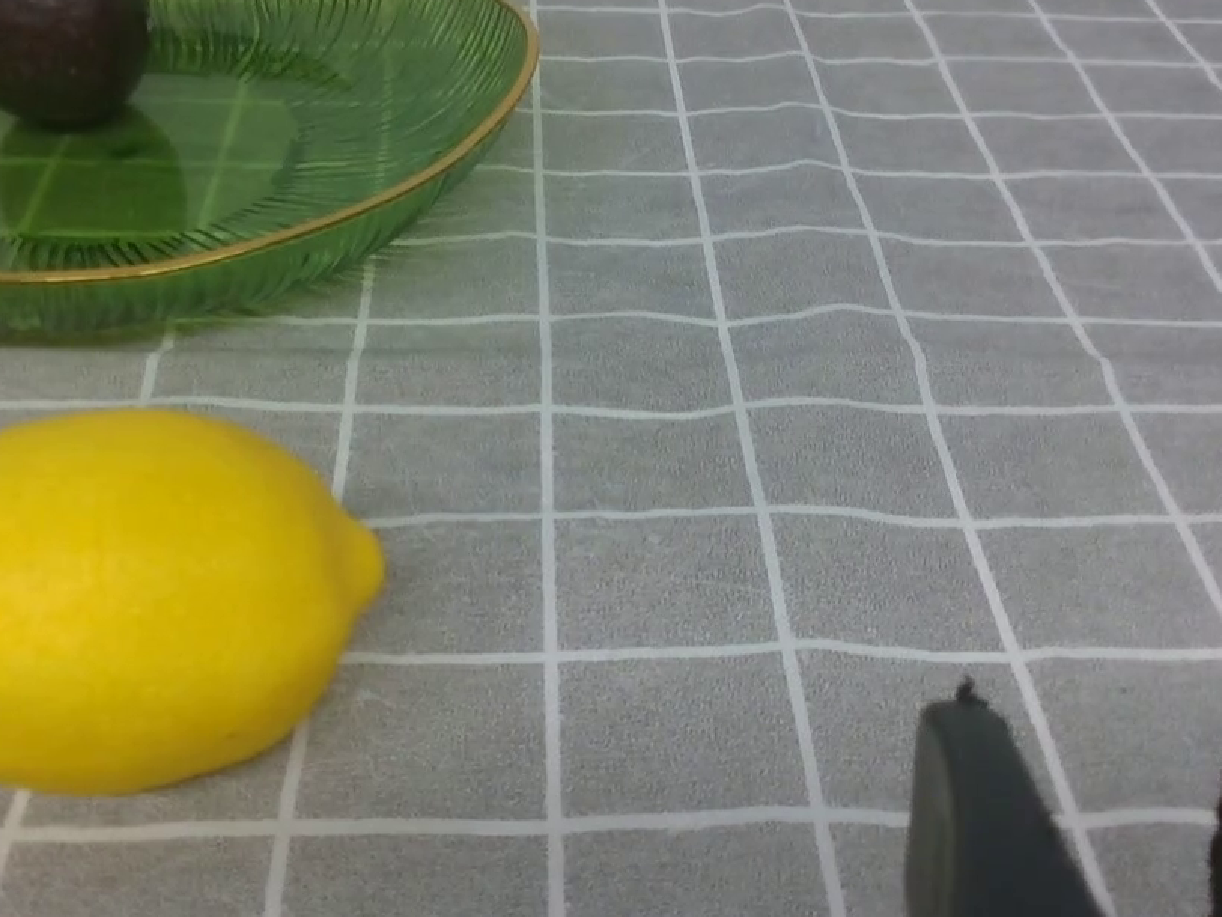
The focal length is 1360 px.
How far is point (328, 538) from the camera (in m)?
0.237
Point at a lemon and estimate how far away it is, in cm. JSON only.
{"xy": [104, 587], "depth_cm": 21.3}
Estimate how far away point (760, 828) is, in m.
0.243
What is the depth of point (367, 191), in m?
0.397
